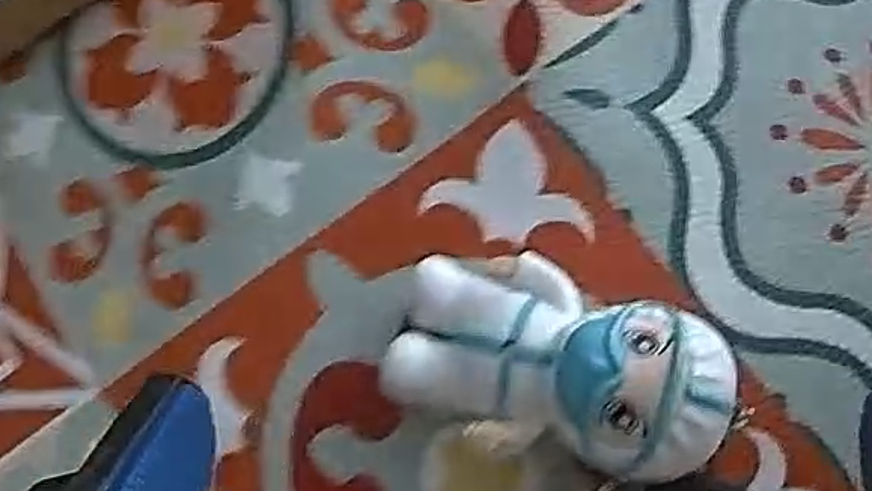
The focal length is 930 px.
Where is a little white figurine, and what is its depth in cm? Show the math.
Location: (509, 347)
Opposite edges: (411, 316), (725, 434)
Size in pixels = sqrt((725 - 411)**2 + (434 - 316)**2) = 335 px
Actual size ~ 5.1 cm
Depth = focal length * actual size / size in pixels = 930 * 5.1 / 335 = 14.2 cm
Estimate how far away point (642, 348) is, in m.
0.13
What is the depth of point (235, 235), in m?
0.16
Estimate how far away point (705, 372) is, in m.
0.13
